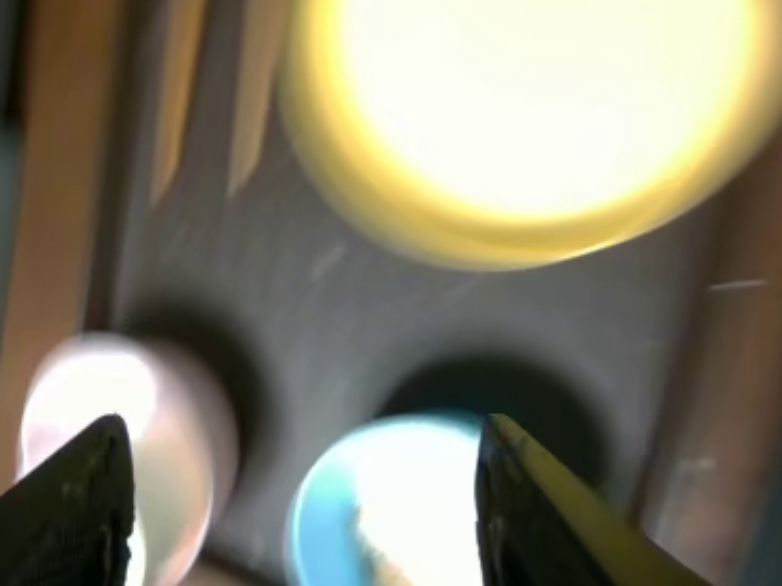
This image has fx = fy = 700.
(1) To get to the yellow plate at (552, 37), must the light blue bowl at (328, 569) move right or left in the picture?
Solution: right
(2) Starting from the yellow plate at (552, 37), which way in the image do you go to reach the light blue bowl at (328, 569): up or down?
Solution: down
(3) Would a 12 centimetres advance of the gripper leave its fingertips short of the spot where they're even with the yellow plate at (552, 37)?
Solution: yes
